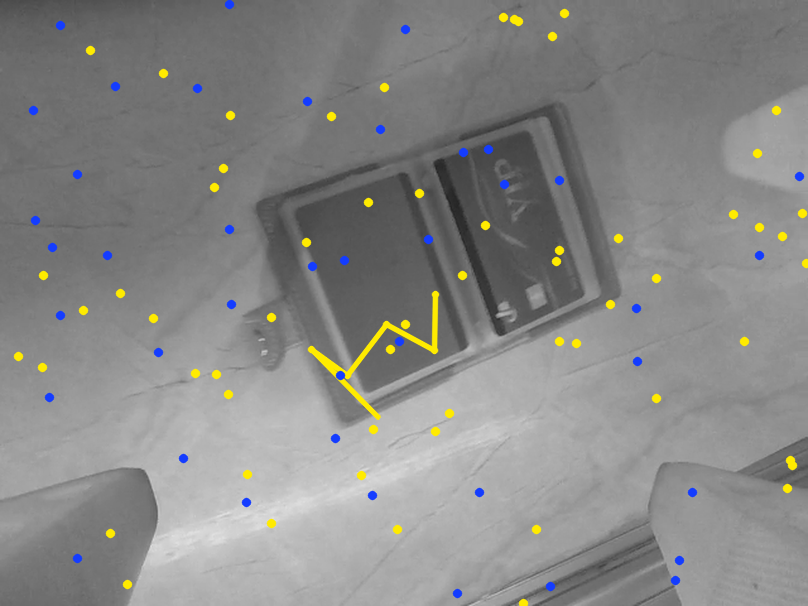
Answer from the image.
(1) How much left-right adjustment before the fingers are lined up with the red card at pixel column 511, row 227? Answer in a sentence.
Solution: The TCP must translate sideways to align with the red card at pixel column 511, row 227, by 54mm right.
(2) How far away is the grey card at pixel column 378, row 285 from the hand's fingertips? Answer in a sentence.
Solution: The grey card at pixel column 378, row 285 is located 134mm from the end effector's fingertips.
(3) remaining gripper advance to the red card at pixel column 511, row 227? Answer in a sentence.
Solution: Looking down the gripper's axis, the fingertips are behind the red card at pixel column 511, row 227 by 158mm.
